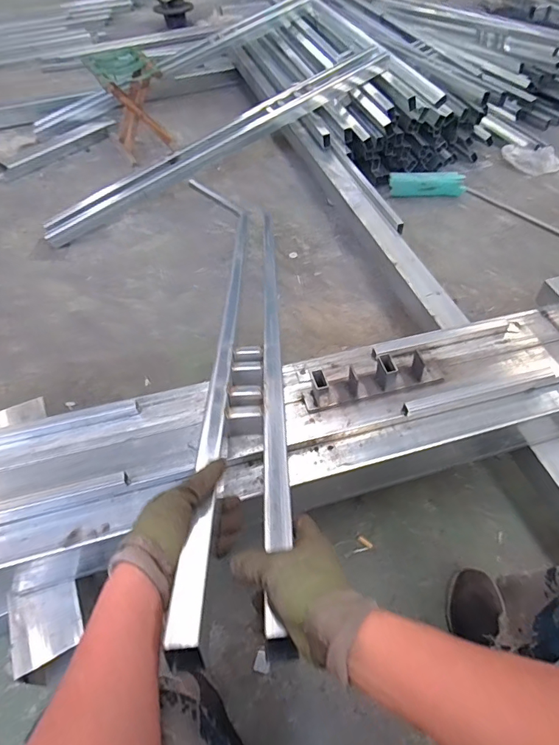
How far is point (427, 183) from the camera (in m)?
1.595
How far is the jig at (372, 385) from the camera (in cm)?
75.8
